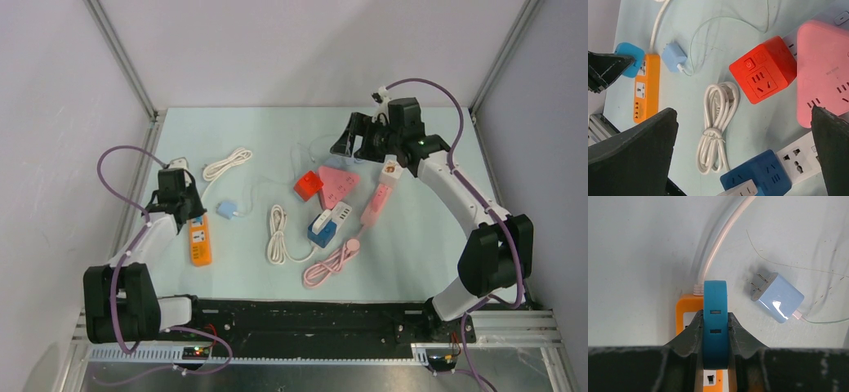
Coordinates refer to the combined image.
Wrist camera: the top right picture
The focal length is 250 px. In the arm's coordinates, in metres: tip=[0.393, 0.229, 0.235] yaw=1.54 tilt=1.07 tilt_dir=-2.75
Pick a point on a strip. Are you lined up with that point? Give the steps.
Strip: at (647, 95)
Spot straight below the gripper: (836, 101)
Error right in the picture ≈ -0.408 m
Error up in the picture ≈ 0.005 m
Picture right, in the arm's axes = (cos(yaw), sin(yaw)) = (cos(1.54), sin(1.54)) = (0.031, 1.000)
Picture up, in the arm's axes = (-sin(yaw), cos(yaw)) = (-1.000, 0.031)
Move = error right × picture right + error up × picture up = -0.408 × (0.031, 1.000) + 0.005 × (-1.000, 0.031) = (-0.018, -0.408) m
Target = tip + move = (0.393, 0.229) + (-0.018, -0.408) = (0.375, -0.179) m
Distance to move = √((-0.018)² + (-0.408)²) = 0.408 m
Lined up (within 0.02 m)? 0.408 ≥ 0.02, so no
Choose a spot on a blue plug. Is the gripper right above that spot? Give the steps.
Blue plug: at (631, 51)
Spot straight below the gripper: (836, 101)
Error right in the picture ≈ -0.396 m
Error up in the picture ≈ 0.094 m
Picture right, in the arm's axes = (cos(yaw), sin(yaw)) = (cos(1.54), sin(1.54)) = (0.031, 1.000)
Picture up, in the arm's axes = (-sin(yaw), cos(yaw)) = (-1.000, 0.031)
Move = error right × picture right + error up × picture up = -0.396 × (0.031, 1.000) + 0.094 × (-1.000, 0.031) = (-0.106, -0.393) m
Target = tip + move = (0.393, 0.229) + (-0.106, -0.393) = (0.287, -0.164) m
Distance to move = √((-0.106)² + (-0.393)²) = 0.407 m
Lined up (within 0.02 m)? 0.407 ≥ 0.02, so no
